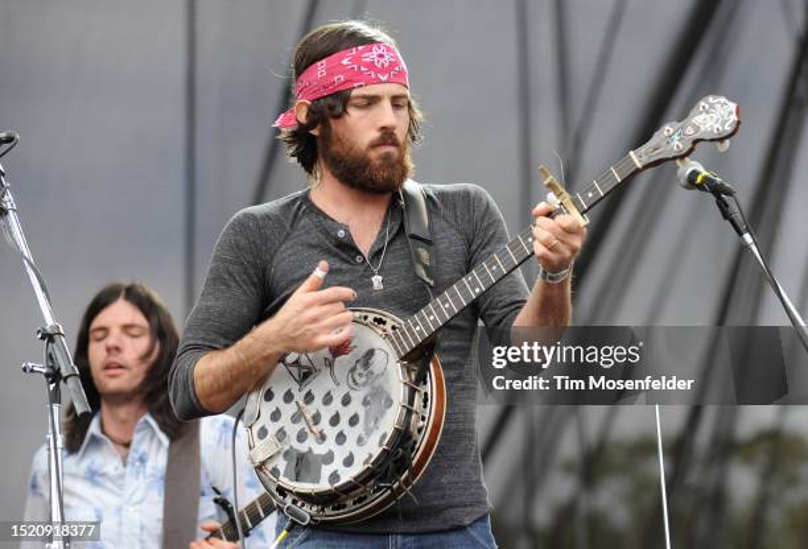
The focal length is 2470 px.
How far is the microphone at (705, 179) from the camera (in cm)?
473.0
